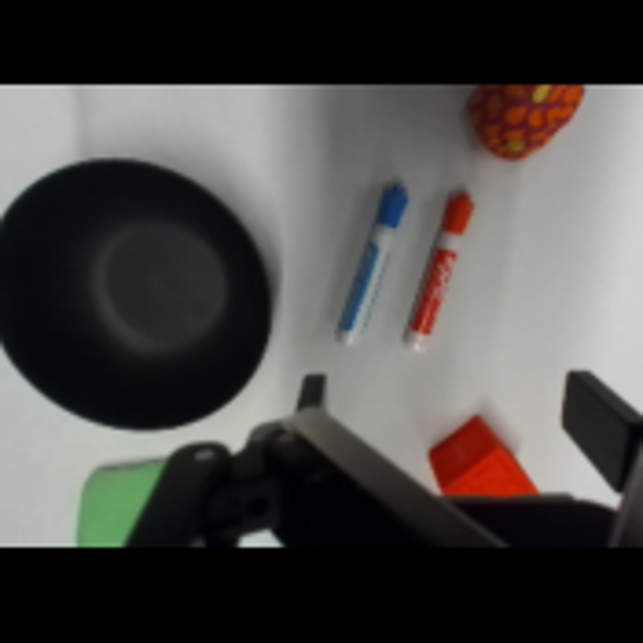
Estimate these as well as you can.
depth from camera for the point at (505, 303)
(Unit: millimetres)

Roughly 340 mm from the viewpoint.

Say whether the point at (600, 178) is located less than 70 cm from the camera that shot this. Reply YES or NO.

YES

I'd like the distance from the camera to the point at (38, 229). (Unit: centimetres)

It's about 29.7 cm away.

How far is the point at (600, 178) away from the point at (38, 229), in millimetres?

About 389 mm.

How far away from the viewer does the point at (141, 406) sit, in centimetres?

Close to 32.6 cm.

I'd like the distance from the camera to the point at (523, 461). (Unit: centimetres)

About 37.3 cm.

